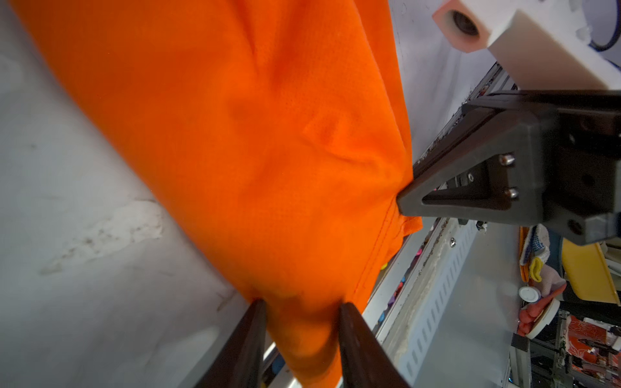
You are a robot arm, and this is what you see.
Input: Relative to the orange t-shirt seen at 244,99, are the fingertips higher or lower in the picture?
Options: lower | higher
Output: lower
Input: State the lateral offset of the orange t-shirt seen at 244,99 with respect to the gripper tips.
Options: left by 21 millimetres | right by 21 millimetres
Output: left by 21 millimetres
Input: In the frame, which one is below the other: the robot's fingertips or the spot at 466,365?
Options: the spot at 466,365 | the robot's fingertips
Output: the spot at 466,365
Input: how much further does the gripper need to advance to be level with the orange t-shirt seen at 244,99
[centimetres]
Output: 1.6 centimetres
